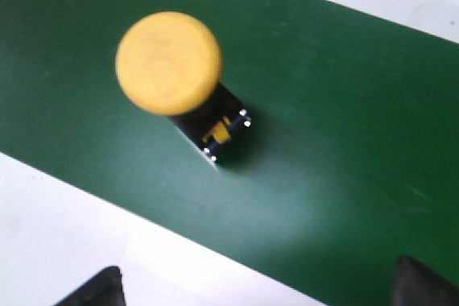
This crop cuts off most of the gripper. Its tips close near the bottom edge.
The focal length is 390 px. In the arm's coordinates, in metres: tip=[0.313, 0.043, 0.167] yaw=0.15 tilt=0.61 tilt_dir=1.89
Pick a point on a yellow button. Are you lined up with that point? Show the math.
Yellow button: at (169, 55)
Going straight down, the gripper lands at: (281, 286)
Gap right in the picture ~ -0.030 m
Gap up in the picture ~ 0.080 m
Picture right, in the arm's axes = (cos(yaw), sin(yaw)) = (cos(0.15), sin(0.15)) = (0.989, 0.149)
Picture up, in the arm's axes = (-sin(yaw), cos(yaw)) = (-0.149, 0.989)
Move = gap right * picture right + gap up * picture up = -0.030 * (0.989, 0.149) + 0.080 * (-0.149, 0.989) = (-0.042, 0.075) m
Target = tip + move = (0.313, 0.043) + (-0.042, 0.075) = (0.271, 0.118) m
Distance to move = sqrt((-0.042)**2 + 0.075**2) = 0.086 m
Lined up (within 0.02 m)? 0.086 >= 0.02, so no
